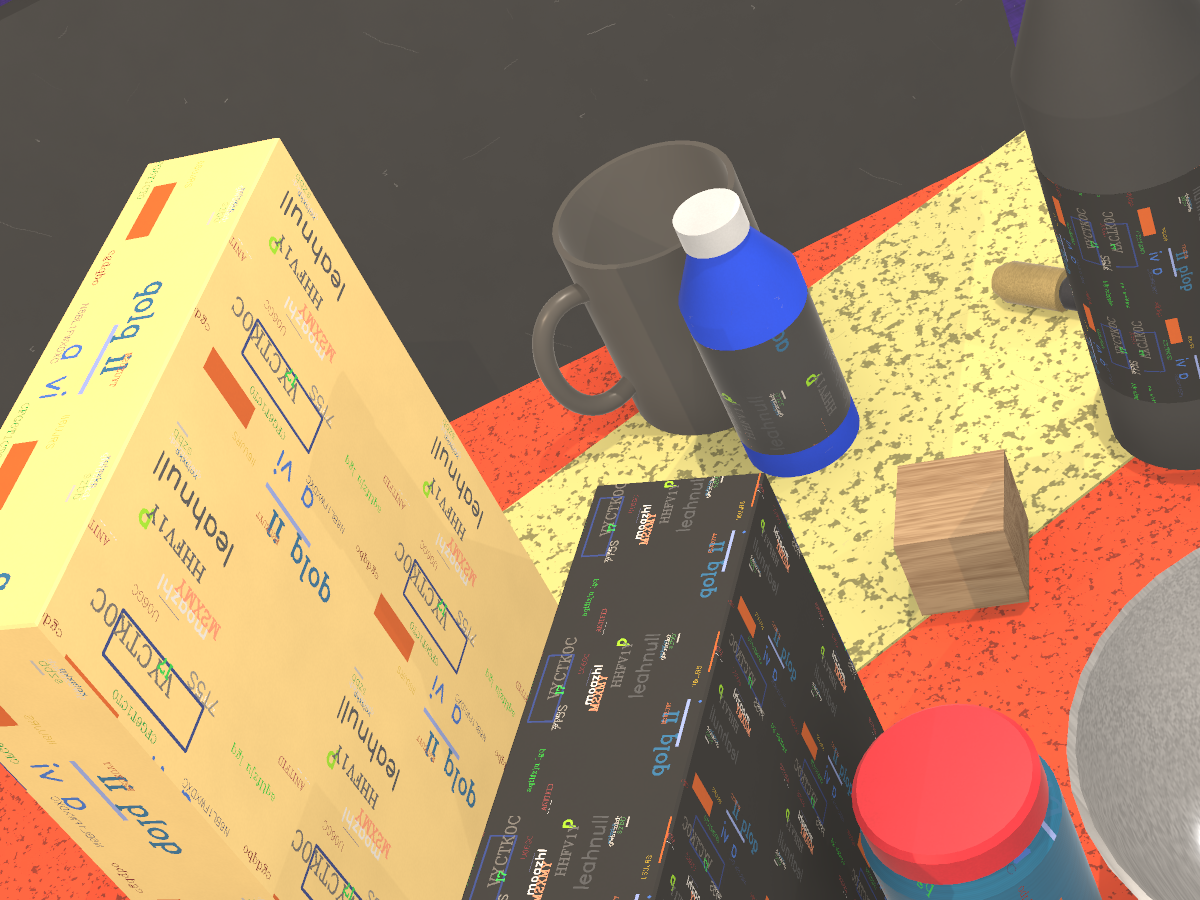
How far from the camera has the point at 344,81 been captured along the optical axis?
1.280 meters

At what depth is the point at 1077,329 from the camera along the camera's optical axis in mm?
907

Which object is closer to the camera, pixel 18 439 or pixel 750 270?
pixel 18 439

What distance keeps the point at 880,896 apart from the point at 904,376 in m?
0.315

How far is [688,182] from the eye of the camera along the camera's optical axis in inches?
37.43

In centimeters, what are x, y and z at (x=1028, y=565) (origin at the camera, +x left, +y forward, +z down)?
(-17.6, 82.0, 4.7)

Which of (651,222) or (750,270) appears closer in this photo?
(750,270)

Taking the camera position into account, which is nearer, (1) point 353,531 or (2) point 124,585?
(2) point 124,585

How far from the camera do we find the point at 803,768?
2.035 feet

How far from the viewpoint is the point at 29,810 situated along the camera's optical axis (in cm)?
94.6

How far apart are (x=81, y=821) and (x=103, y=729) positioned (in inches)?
2.22

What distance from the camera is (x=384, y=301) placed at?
1.387 m

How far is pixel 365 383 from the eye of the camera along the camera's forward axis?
0.691 m

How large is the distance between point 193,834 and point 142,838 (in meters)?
0.019

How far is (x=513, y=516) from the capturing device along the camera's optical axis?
96.1cm

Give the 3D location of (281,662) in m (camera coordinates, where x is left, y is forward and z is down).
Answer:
(0.100, 0.625, 0.067)

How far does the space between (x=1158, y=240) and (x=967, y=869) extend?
27.2cm
